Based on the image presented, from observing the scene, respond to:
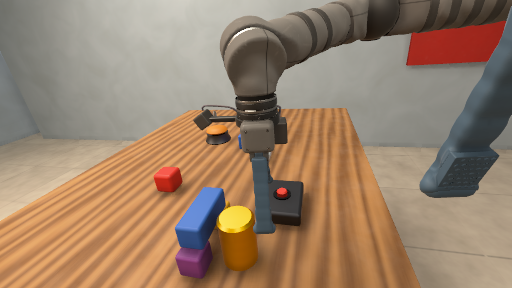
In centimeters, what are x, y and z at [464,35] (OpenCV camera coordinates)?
(176.8, -92.0, 195.6)

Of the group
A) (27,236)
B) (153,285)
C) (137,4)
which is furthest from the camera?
(137,4)

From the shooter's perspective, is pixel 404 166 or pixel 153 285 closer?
pixel 153 285

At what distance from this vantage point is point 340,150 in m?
0.845

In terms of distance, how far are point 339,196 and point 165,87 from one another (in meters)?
2.752

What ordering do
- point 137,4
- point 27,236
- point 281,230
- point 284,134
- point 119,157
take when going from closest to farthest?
1. point 284,134
2. point 281,230
3. point 27,236
4. point 119,157
5. point 137,4

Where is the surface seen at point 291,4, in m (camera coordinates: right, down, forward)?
(0.336, -1.322, 2.187)

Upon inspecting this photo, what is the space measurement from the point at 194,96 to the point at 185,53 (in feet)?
1.614

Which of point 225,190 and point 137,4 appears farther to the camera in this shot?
point 137,4

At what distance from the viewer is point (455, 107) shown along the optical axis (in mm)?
2226

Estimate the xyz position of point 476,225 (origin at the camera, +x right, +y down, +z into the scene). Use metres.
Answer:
(1.391, 0.514, 1.455)

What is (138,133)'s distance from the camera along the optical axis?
10.689 ft

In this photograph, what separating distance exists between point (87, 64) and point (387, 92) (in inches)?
141.54

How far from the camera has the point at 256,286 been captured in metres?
0.402

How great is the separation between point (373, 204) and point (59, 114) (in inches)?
172.28

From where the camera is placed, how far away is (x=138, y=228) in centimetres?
55.7

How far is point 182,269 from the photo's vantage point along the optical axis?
420 millimetres

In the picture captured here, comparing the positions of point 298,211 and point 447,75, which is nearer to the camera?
point 298,211

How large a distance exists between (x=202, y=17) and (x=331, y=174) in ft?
7.751

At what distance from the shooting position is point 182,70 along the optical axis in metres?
2.715

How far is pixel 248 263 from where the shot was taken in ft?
1.408

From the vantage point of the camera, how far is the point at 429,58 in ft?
6.820

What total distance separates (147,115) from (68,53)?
49.25 inches
